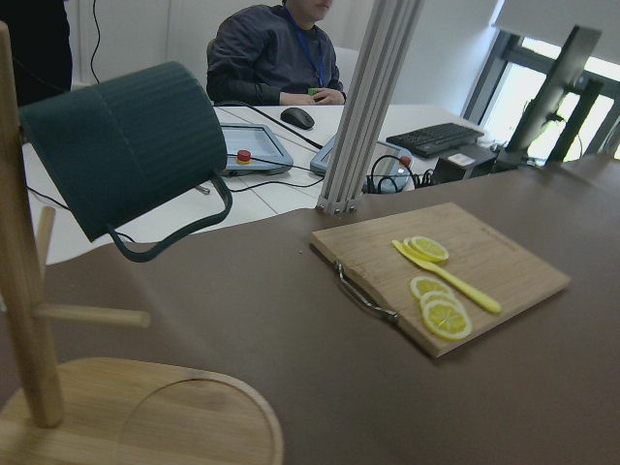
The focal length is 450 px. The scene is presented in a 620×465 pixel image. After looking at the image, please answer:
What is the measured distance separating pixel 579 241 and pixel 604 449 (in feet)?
1.615

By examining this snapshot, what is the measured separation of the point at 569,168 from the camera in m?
1.217

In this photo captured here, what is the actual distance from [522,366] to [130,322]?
0.446 metres

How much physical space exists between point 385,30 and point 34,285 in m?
0.486

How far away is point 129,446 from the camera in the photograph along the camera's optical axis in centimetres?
34.2

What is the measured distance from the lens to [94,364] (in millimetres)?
394

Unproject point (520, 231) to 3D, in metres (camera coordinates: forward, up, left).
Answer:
(0.821, 0.008, -0.383)

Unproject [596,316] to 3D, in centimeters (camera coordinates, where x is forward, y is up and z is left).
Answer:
(63.9, -11.5, -40.6)

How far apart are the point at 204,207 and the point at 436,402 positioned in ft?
1.838

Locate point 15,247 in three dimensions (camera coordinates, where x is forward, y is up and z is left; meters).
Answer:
(0.253, -0.007, 0.166)

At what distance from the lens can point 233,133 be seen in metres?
1.099

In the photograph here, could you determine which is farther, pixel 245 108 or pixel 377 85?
pixel 245 108

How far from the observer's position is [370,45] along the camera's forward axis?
57.7 centimetres

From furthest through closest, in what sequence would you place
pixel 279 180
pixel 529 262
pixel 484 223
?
1. pixel 279 180
2. pixel 484 223
3. pixel 529 262

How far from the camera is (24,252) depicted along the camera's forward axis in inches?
10.18

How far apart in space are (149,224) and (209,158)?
1.767ft

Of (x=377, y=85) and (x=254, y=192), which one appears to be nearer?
(x=377, y=85)

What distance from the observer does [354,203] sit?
726 mm

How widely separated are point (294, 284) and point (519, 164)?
1007 millimetres

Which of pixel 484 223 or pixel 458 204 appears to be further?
pixel 458 204

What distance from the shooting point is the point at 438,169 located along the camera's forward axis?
1185mm

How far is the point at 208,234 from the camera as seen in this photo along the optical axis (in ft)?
1.981

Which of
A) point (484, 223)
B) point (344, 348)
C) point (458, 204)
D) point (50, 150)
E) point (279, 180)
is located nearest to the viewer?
point (50, 150)
